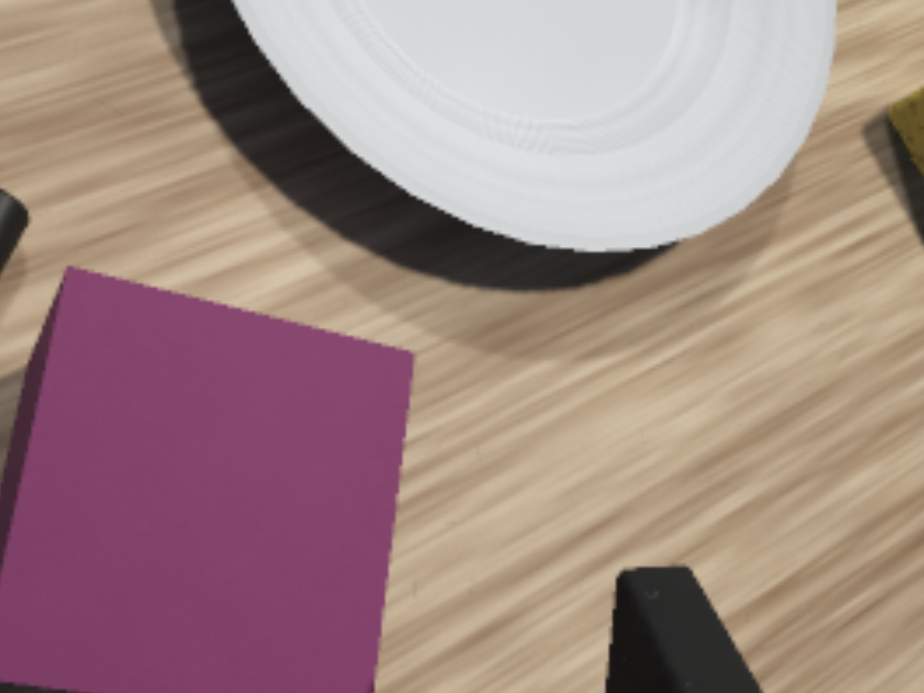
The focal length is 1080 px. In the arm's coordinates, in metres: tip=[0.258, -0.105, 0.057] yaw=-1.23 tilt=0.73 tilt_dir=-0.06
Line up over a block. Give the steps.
Block: at (194, 509)
Spot straight below the gripper: (205, 652)
Error right in the image ≈ -0.001 m
Error up in the image ≈ 0.018 m
Image right, in the arm's axes = (cos(yaw), sin(yaw)) = (cos(-1.23), sin(-1.23)) = (0.334, -0.942)
Image up, in the arm's axes = (-sin(yaw), cos(yaw)) = (0.942, 0.334)
Move = error right × image right + error up × image up = -0.001 × (0.334, -0.942) + 0.018 × (0.942, 0.334) = (0.017, 0.007) m
New position = tip + move = (0.258, -0.105) + (0.017, 0.007) = (0.275, -0.098) m
Length of the move = √(0.017² + 0.007²) = 0.018 m
Lined up already (within 0.02 m)? 0.018 < 0.02, so yes
